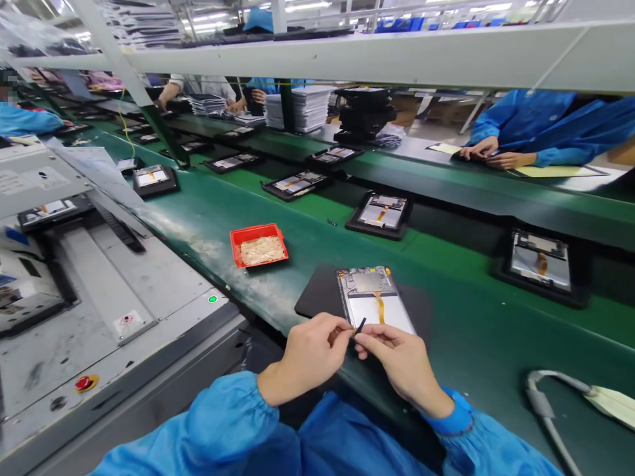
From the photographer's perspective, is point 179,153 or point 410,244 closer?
point 410,244

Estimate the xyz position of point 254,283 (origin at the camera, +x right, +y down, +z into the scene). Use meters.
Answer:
(-0.153, 0.144, 0.491)

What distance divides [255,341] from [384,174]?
2.947 ft

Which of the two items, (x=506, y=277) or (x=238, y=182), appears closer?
(x=506, y=277)

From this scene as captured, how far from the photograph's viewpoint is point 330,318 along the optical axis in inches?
12.16

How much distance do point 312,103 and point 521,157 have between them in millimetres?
1007

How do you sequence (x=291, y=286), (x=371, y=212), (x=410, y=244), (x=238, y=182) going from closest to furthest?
(x=291, y=286), (x=410, y=244), (x=371, y=212), (x=238, y=182)

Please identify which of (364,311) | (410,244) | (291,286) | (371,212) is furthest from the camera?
(371,212)

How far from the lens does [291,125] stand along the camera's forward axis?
1.20m

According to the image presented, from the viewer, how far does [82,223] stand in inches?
27.36

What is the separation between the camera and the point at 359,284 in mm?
460

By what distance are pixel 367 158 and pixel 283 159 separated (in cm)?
38.7

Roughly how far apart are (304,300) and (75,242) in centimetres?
82.5

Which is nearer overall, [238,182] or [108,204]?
[108,204]

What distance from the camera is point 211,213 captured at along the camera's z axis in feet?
2.21

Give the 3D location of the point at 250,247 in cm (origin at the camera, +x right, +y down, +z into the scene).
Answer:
(-17.9, 3.5, 54.8)

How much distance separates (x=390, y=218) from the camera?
0.65 meters

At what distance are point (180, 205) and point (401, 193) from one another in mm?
782

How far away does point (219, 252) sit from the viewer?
55.8 cm

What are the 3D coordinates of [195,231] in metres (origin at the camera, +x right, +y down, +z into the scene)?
(-0.377, -0.026, 0.614)

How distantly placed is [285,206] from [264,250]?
0.791 ft

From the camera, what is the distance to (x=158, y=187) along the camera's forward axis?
0.78m

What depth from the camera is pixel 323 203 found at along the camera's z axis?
0.71 meters
